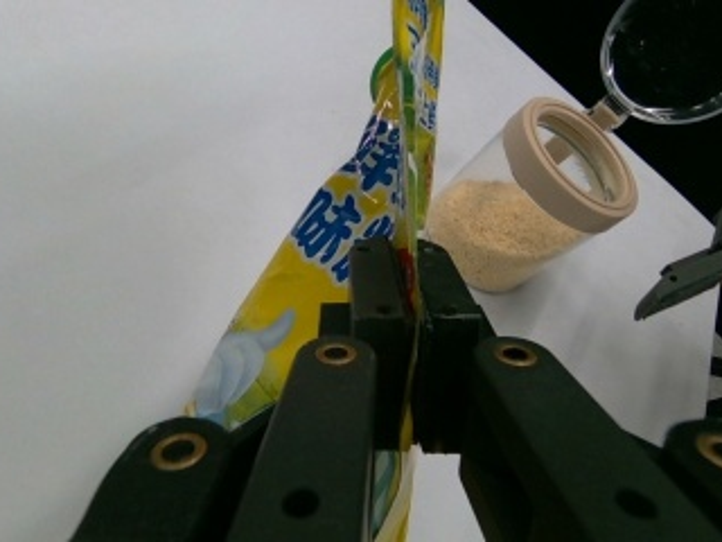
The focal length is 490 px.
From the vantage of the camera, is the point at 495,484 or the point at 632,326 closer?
the point at 495,484

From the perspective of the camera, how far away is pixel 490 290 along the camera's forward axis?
30.9 centimetres

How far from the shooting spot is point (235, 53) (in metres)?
0.312

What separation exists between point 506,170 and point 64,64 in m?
0.237

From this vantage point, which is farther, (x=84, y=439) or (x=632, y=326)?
(x=632, y=326)

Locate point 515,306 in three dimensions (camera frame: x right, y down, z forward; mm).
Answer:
(100, 23, 320)

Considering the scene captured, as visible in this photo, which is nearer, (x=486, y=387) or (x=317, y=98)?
(x=486, y=387)

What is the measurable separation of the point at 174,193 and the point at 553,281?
10.16 inches

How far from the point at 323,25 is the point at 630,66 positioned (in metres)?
0.215

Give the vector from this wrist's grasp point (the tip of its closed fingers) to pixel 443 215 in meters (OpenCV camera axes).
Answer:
(0.044, -0.036, 0.191)

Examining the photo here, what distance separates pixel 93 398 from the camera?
0.183 meters

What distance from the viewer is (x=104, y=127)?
0.795 feet

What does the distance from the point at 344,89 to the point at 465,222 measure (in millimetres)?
136

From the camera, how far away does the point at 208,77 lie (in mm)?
292

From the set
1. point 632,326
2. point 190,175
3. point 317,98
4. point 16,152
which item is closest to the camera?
point 16,152

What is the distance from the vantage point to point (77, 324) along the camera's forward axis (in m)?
0.193

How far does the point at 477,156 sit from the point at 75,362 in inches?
9.00

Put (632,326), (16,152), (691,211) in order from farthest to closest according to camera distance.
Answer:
(691,211) > (632,326) > (16,152)

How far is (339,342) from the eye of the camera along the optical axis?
0.249 ft

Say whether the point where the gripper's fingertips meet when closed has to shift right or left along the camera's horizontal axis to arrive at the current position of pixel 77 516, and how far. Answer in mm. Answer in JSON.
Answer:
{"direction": "left", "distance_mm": 104}

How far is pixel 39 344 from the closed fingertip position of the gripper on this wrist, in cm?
15.1

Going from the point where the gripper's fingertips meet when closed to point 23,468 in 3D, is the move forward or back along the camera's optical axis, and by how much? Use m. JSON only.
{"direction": "forward", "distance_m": 0.052}

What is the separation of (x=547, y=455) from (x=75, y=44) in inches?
11.97

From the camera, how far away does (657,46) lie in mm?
269

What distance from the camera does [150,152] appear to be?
0.812 ft

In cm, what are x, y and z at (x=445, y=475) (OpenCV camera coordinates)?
(4.1, 9.9, 23.8)

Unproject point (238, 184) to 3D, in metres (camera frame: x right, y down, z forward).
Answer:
(-0.067, -0.047, 0.264)
